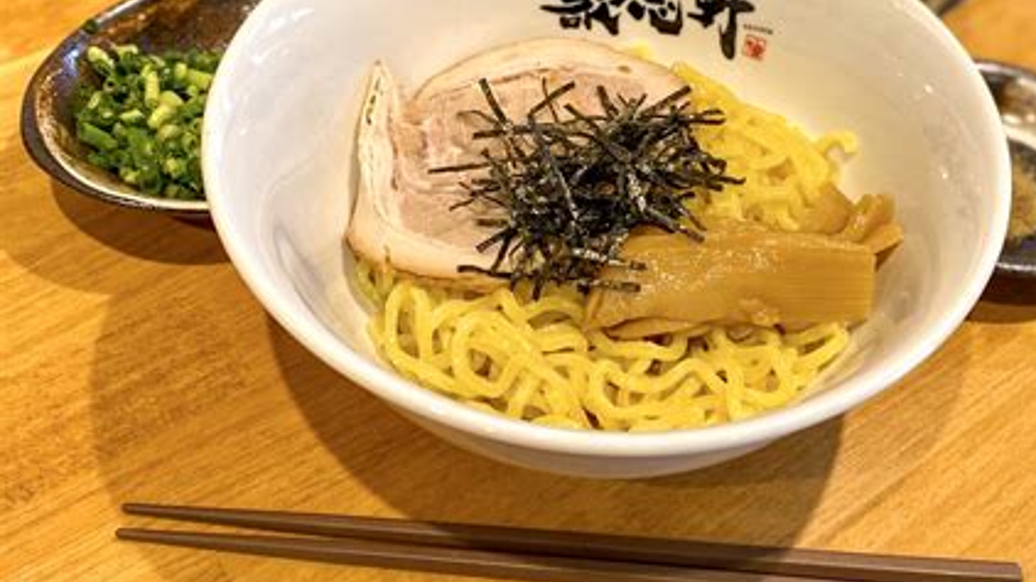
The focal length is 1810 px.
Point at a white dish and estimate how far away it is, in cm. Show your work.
Pixel: (506, 1)
Endpoints: (212, 97), (1007, 155)
Apparent span = sqrt((1007 - 212)**2 + (155 - 97)**2) = 797 px
Real span ~ 21.8 cm
Distance = focal length * real span / apparent span = 1810 * 21.8 / 797 = 49.5 cm
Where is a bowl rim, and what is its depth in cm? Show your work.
Pixel: (607, 440)
Endpoints: (217, 219), (997, 249)
Apparent span = sqrt((997 - 217)**2 + (249 - 219)**2) = 781 px
Real span ~ 17.5 cm
Distance = focal length * real span / apparent span = 1810 * 17.5 / 781 = 40.6 cm
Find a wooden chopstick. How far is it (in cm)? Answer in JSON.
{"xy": [627, 573], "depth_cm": 45.4}
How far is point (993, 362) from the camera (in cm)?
51.8
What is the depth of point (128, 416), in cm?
48.3
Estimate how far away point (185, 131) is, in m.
0.514
